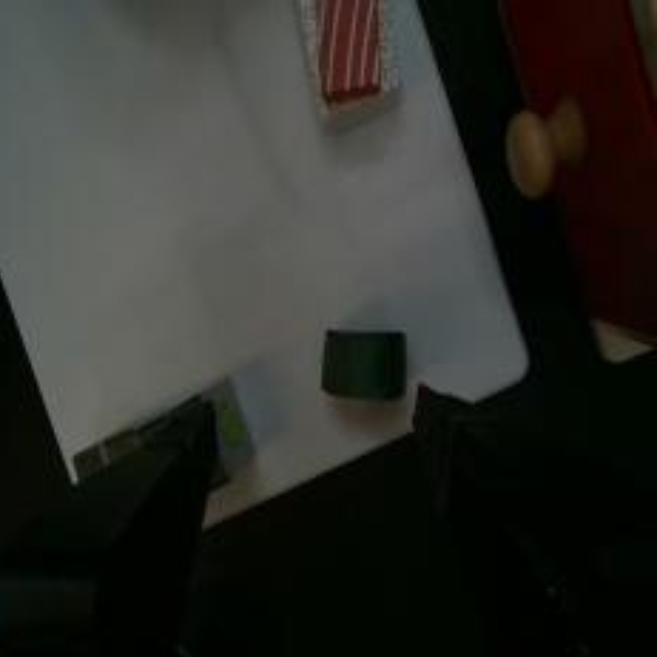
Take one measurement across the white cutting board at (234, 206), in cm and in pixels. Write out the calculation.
Actual span ~ 26.8 cm
Edge pixels: (4, 283), (452, 134)
Span in the image = sqrt((452 - 4)**2 + (283 - 134)**2) = 472 px
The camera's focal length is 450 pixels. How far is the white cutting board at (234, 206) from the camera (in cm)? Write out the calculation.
Depth = focal length * actual span / span in the image = 450 * 26.8 / 472 = 25.6 cm
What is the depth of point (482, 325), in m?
0.21
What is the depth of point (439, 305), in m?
0.22
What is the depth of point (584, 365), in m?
0.20
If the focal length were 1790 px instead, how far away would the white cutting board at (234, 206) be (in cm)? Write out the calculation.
Depth = focal length * actual span / span in the image = 1790 * 26.8 / 472 = 101.6 cm
